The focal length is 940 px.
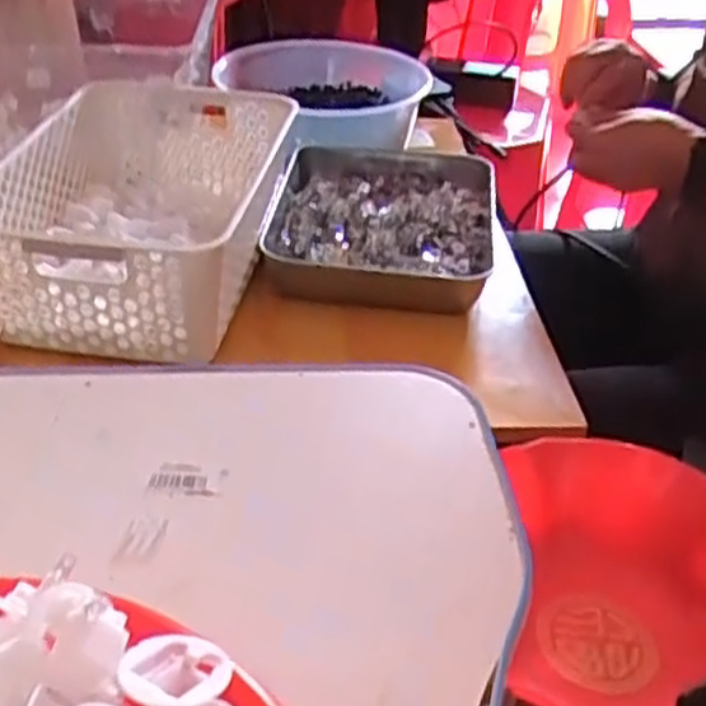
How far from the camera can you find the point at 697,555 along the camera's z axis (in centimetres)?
59.8

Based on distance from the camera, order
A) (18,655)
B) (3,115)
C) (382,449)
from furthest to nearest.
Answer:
(3,115) > (382,449) > (18,655)

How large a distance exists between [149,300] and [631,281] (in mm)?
536

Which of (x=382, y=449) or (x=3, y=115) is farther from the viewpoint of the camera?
(x=3, y=115)

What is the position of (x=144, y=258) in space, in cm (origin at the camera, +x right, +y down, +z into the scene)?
(-14.6, -6.6, 65.5)

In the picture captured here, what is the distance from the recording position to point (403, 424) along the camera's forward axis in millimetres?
450

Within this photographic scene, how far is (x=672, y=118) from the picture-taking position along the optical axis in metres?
0.89

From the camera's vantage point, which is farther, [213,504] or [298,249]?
[298,249]

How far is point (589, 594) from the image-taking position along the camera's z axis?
1.999ft

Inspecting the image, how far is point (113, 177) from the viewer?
3.214ft

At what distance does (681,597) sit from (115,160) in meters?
0.69

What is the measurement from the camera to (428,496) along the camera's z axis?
43.0 cm

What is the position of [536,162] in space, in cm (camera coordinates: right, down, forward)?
(24.6, -25.6, 127.6)

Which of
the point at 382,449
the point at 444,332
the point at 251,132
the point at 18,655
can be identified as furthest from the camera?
the point at 251,132

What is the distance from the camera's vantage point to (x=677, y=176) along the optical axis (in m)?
0.92

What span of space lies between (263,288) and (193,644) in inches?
21.78

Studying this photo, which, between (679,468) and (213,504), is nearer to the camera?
(213,504)

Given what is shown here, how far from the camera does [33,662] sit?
0.26 m

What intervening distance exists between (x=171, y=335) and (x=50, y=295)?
93 mm

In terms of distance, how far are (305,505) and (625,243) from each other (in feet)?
2.46

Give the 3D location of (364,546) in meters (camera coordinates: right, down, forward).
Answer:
(0.005, 0.085, 0.412)

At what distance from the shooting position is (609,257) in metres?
1.05

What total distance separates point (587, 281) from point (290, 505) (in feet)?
2.20
